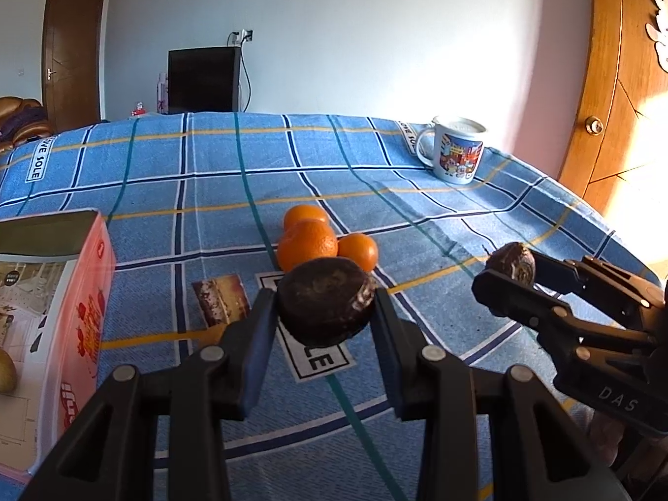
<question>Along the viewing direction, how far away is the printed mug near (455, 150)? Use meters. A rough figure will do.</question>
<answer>Roughly 0.43 m.</answer>
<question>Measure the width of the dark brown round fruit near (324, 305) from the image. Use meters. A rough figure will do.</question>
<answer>It measures about 0.04 m.</answer>
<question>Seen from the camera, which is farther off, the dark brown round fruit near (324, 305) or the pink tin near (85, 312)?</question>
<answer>The pink tin, it's more distant.</answer>
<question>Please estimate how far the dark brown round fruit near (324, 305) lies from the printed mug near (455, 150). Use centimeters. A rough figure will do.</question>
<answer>roughly 41 cm</answer>
